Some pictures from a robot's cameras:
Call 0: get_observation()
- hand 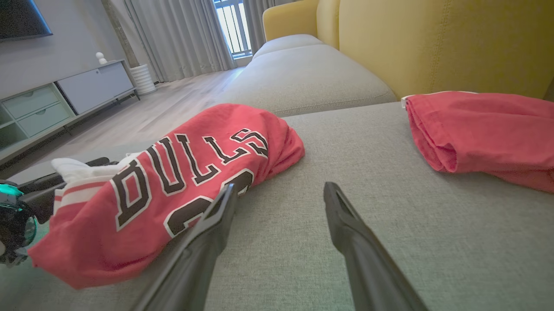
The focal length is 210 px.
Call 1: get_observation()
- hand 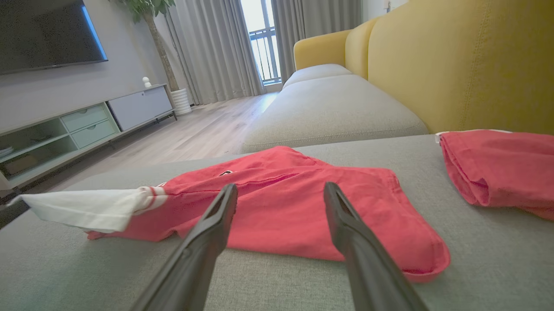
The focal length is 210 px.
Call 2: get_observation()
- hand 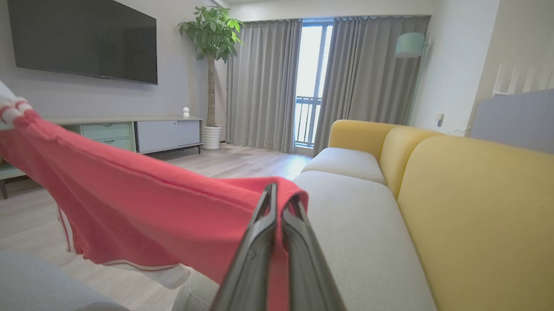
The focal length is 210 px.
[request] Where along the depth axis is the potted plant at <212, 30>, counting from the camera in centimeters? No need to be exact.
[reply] 272 cm
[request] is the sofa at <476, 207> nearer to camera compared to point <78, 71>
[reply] Yes
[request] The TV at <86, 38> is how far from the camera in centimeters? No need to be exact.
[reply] 173 cm
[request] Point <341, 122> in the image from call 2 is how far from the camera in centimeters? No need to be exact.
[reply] 247 cm
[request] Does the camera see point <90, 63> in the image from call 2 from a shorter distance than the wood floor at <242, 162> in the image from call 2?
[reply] Yes
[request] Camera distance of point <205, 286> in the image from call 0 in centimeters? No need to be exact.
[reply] 7 cm
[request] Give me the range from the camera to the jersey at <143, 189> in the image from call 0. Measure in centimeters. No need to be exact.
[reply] 15 cm
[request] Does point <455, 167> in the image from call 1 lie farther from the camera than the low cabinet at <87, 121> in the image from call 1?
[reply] No
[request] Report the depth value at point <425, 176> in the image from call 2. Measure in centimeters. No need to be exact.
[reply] 85 cm
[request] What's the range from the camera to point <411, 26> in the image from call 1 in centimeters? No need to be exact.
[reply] 68 cm
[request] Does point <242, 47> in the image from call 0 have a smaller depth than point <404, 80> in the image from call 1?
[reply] No
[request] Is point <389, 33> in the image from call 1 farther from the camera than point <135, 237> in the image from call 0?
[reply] Yes
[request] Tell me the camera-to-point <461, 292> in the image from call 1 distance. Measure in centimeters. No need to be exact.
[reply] 15 cm
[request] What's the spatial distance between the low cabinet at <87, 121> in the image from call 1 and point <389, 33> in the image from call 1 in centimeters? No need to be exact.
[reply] 236 cm
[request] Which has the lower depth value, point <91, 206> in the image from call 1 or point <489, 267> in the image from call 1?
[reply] Point <489, 267> in the image from call 1
